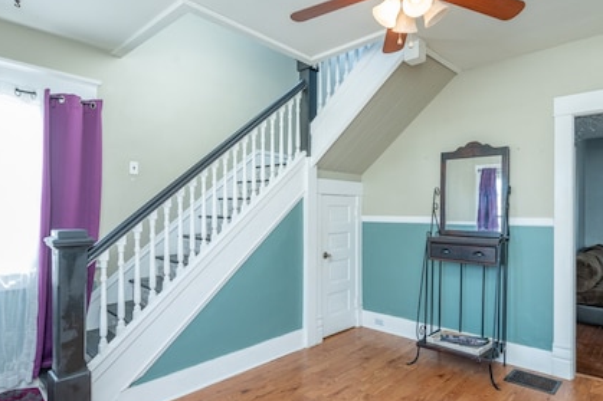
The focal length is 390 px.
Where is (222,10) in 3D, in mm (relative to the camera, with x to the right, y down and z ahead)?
(-539, -1303, 2746)

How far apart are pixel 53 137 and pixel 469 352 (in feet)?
12.0

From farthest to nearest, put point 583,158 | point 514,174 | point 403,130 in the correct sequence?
point 583,158
point 403,130
point 514,174

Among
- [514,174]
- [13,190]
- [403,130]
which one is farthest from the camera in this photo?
[403,130]

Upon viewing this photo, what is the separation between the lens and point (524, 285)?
10.7ft

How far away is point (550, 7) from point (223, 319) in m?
3.27

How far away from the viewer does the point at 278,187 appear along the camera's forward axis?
139 inches

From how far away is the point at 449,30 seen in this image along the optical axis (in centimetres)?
297

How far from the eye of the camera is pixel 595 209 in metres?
6.82

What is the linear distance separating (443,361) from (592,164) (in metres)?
5.75

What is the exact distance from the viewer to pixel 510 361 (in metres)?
3.31

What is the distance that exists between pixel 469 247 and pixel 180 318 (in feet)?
8.13

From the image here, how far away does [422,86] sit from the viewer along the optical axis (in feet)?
12.3

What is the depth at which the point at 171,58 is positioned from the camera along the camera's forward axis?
3.87 m

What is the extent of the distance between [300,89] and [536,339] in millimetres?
3102

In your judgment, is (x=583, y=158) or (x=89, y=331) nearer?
(x=89, y=331)

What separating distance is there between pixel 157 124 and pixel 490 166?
313cm

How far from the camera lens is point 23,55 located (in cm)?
298

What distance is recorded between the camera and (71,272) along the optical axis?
2.28m

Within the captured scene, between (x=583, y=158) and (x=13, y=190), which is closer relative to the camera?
(x=13, y=190)

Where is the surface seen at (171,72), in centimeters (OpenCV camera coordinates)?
(-125, -124, 387)

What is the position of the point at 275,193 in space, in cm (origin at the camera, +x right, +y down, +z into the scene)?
(-23, -6, 351)

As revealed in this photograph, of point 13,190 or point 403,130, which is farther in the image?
point 403,130
